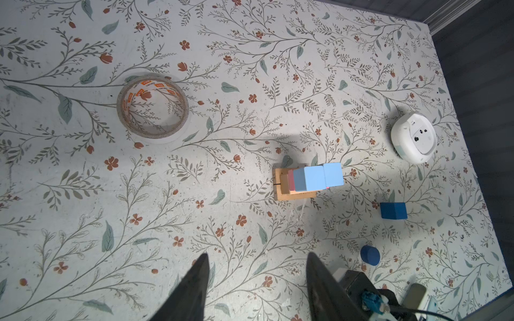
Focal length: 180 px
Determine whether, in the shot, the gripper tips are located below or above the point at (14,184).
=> below
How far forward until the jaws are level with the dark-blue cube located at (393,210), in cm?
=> around 20.5 centimetres
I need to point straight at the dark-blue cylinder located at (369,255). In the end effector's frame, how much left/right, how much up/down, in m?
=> right by 0.205 metres, down by 0.201 metres
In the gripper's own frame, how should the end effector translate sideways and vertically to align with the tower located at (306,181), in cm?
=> right by 6.5 centimetres, down by 3.8 centimetres
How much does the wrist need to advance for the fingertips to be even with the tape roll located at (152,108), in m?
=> around 0.222 metres
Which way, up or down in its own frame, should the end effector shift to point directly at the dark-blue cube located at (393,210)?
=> down
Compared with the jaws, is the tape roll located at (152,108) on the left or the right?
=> left
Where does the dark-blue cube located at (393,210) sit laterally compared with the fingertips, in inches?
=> right by 10.4 inches
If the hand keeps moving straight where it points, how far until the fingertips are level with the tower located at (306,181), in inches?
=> around 5.2 inches
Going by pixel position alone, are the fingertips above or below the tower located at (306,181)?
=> below
